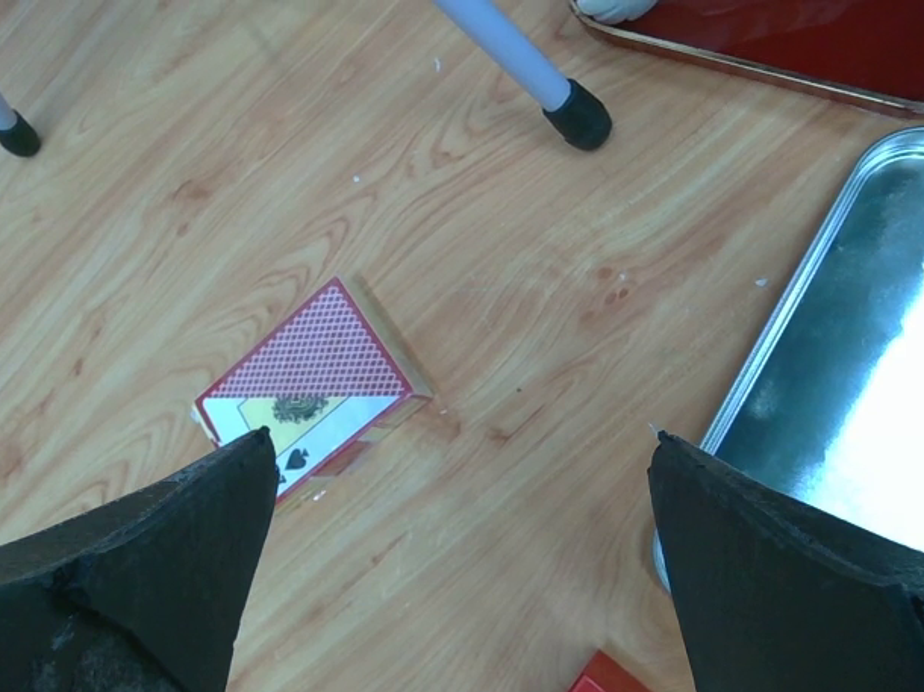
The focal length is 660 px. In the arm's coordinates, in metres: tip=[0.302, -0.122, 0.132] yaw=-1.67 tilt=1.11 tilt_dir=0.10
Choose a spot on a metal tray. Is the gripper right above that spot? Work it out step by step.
Metal tray: pixel (908, 412)
Spot straight below the gripper: (571, 465)
Offset right in the picture ≈ 0.116 m
Offset up in the picture ≈ 0.018 m
Picture right, in the arm's axes = (cos(yaw), sin(yaw)) = (cos(-1.67), sin(-1.67)) = (-0.099, -0.995)
Picture up, in the arm's axes = (-sin(yaw), cos(yaw)) = (0.995, -0.099)
Move = offset right · picture right + offset up · picture up = 0.116 · (-0.099, -0.995) + 0.018 · (0.995, -0.099) = (0.006, -0.117) m
Goal = tip + move = (0.302, -0.122) + (0.006, -0.117) = (0.308, -0.239) m
Distance to move = √(0.006² + (-0.117)²) = 0.117 m
Lined up (within 0.02 m)? 0.117 ≥ 0.02, so no
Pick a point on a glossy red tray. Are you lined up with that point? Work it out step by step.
Glossy red tray: pixel (899, 56)
Spot straight below the gripper: (571, 465)
Offset right in the picture ≈ 0.124 m
Offset up in the picture ≈ 0.145 m
Picture right, in the arm's axes = (cos(yaw), sin(yaw)) = (cos(-1.67), sin(-1.67)) = (-0.099, -0.995)
Picture up, in the arm's axes = (-sin(yaw), cos(yaw)) = (0.995, -0.099)
Move = offset right · picture right + offset up · picture up = 0.124 · (-0.099, -0.995) + 0.145 · (0.995, -0.099) = (0.132, -0.138) m
Goal = tip + move = (0.302, -0.122) + (0.132, -0.138) = (0.434, -0.260) m
Distance to move = √(0.132² + (-0.138)²) = 0.191 m
Lined up (within 0.02 m)? 0.191 ≥ 0.02, so no
